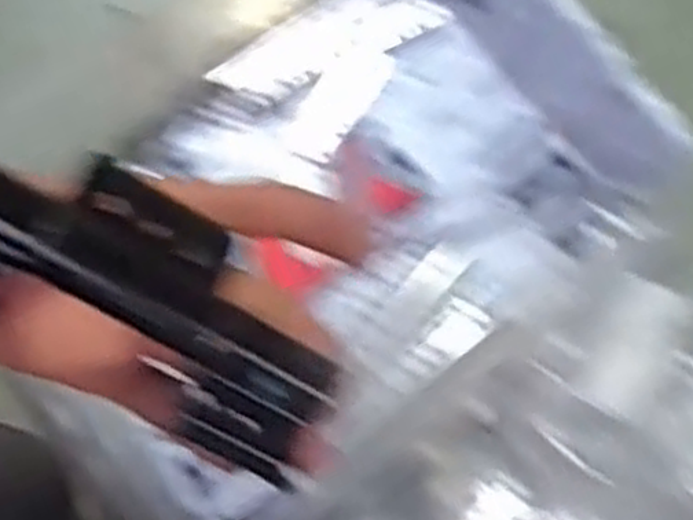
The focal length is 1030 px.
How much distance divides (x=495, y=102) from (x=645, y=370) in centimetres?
18.8

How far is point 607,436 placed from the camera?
0.518 meters

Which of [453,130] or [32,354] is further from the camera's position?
[453,130]

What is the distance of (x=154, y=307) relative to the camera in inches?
11.31

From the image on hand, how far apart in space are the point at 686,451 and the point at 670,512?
0.100 ft

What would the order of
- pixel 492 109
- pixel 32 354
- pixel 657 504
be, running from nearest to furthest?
pixel 32 354
pixel 657 504
pixel 492 109

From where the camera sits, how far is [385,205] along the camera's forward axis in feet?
1.934

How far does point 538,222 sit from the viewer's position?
0.593 metres

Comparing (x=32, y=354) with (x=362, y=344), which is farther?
(x=362, y=344)

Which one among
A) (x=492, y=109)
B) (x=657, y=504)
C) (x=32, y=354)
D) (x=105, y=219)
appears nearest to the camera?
(x=105, y=219)

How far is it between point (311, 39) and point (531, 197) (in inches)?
6.39

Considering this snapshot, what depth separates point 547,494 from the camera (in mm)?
516

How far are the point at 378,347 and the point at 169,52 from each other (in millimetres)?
219

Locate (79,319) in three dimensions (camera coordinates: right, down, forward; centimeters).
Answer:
(-9.0, 2.0, 34.8)

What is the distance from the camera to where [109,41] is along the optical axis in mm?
625

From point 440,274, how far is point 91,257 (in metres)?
0.334

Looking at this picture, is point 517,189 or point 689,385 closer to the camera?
point 689,385

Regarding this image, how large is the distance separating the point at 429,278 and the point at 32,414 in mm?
237

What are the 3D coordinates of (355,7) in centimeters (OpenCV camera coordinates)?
(0.5, -15.3, 61.7)

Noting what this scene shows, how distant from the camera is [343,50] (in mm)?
611

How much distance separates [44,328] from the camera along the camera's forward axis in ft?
1.146

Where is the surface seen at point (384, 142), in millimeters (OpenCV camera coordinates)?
(23, -70, 607)

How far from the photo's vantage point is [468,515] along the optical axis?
20.38 inches
